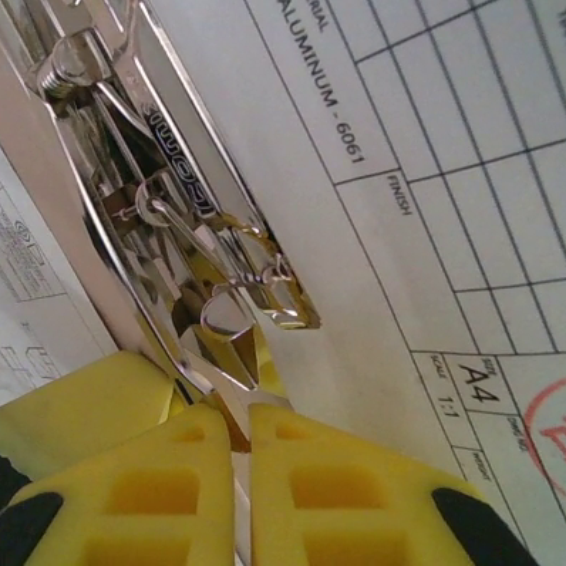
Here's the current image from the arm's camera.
Prompt: how far left or right do the fingers have to go to be in line with the chrome clip at (157, 175)
(Unit: millimetres) A rough figure will do.
Response: Left: 15 mm

Prompt: The chrome clip at (157, 175): does the gripper go up or down in its camera picture to point straight at it?
Response: Up

Prompt: how far in front of the tool tip is the chrome clip at (157, 175), along the approach
(Unit: millimetres) A rough figure will do.
Response: 17 mm

